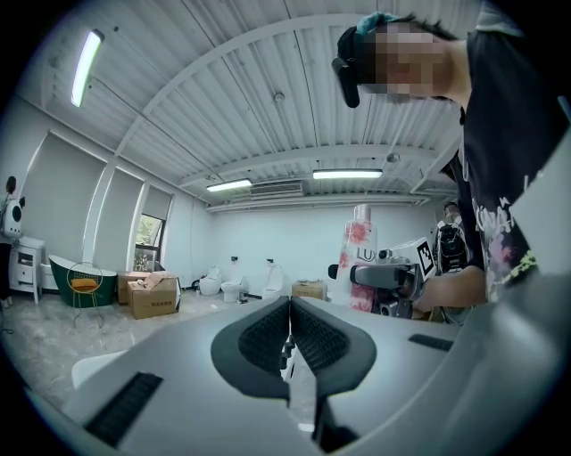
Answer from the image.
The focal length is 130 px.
Ranking the point at (300,180) and the point at (271,260) by distance from the camera, which comes out farther?
Answer:
the point at (271,260)
Am I right that the point at (336,140) is closer to the camera than the point at (227,264), or not?
Answer:
yes
Compute the depth of the point at (172,317) in camera coordinates. Report lengths in metres.
Answer:
about 1.52 metres
Depth estimate for the point at (241,261), please. Report lengths in metres.
Answer:
about 3.59 metres
Find the depth of the point at (339,189). Report lengths in metres.
Answer:
about 3.18 metres
